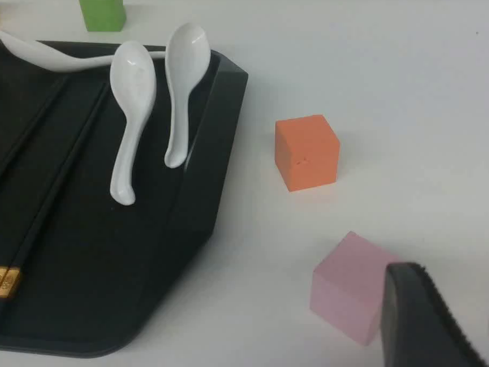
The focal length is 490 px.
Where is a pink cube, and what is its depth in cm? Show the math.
Pixel: (346, 286)
Endpoints: (332, 325), (376, 245)
Span in the image = √((376 − 332)² + (325 − 245)²) = 91 px
Physical span ≈ 4.7 cm
Depth = focal length × physical span ÷ span in the image = 490 × 4.7 ÷ 91 = 25.3 cm
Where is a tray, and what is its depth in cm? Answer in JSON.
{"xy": [198, 157], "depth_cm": 32.0}
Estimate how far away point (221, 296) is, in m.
0.270
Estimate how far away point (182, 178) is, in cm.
31.0
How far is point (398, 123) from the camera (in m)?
0.379
